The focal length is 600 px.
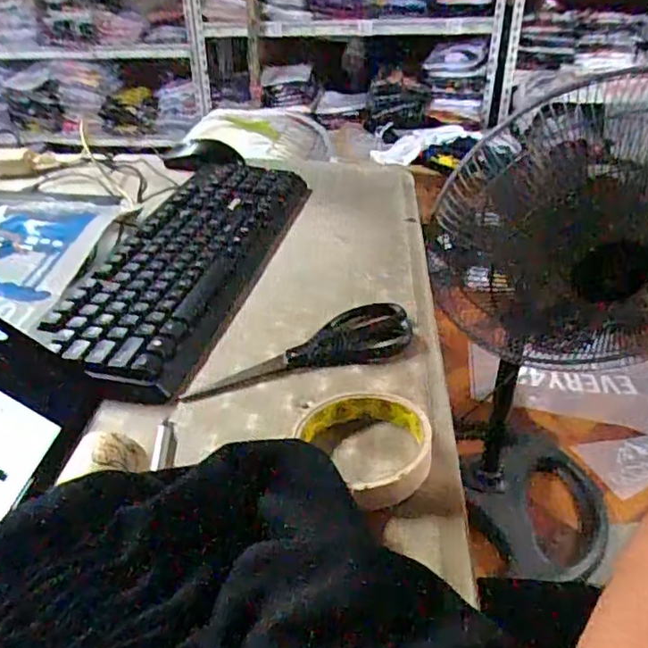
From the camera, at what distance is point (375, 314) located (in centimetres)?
50.9

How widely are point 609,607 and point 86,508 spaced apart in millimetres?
229

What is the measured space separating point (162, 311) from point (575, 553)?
110.4 cm

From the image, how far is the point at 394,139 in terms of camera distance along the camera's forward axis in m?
2.70

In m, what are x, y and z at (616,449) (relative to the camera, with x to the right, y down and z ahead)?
(0.718, 0.310, 1.483)

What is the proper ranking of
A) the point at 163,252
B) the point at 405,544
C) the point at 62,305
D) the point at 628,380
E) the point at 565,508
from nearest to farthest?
the point at 405,544 < the point at 62,305 < the point at 163,252 < the point at 565,508 < the point at 628,380

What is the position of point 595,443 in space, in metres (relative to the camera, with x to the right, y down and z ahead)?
(0.672, 0.296, 1.492)

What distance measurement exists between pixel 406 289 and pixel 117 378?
281 mm

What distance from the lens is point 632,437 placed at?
1.52 metres

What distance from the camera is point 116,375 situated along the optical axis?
16.92 inches

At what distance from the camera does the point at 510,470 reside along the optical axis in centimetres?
138.5

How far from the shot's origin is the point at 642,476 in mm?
1401

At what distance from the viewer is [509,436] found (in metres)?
1.48

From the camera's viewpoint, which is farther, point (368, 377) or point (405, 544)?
point (368, 377)

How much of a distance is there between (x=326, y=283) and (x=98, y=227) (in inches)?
9.68

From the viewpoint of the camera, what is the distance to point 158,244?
59.8cm

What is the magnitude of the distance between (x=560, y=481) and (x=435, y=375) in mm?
1054

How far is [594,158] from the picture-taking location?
915mm

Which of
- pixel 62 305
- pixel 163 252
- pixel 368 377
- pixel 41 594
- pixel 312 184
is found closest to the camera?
pixel 41 594

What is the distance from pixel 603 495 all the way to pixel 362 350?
1.11m

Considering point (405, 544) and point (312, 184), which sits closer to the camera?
point (405, 544)

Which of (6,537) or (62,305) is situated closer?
(6,537)

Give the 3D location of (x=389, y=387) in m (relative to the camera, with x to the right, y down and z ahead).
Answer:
(0.048, 0.047, 0.436)
